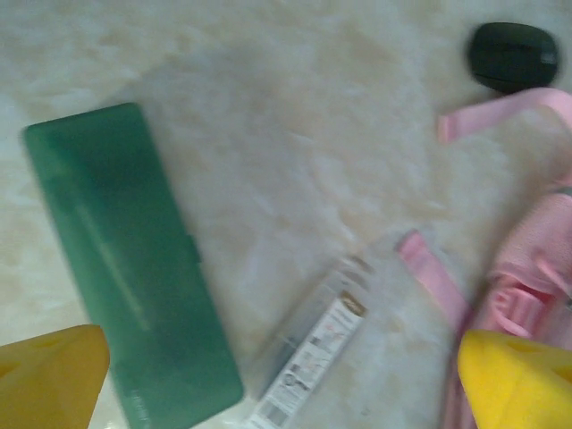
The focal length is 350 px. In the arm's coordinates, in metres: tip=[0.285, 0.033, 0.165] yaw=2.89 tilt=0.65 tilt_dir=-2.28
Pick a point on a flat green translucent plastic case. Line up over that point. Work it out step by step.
Flat green translucent plastic case: pixel (125, 269)
Going straight down, the gripper lands at: (214, 295)
Gap right in the image ≈ -0.052 m
Gap up in the image ≈ 0.017 m
Image right, in the arm's axes = (cos(yaw), sin(yaw)) = (cos(2.89), sin(2.89)) = (-0.969, 0.249)
Image up, in the arm's axes = (-sin(yaw), cos(yaw)) = (-0.249, -0.969)
Move = gap right * image right + gap up * image up = -0.052 * (-0.969, 0.249) + 0.017 * (-0.249, -0.969) = (0.046, -0.029) m
Target = tip + move = (0.285, 0.033) + (0.046, -0.029) = (0.331, 0.004) m
Distance to move = sqrt(0.046^2 + (-0.029)^2) = 0.054 m
Lined up already (within 0.02 m)? 0.054 >= 0.02, so no
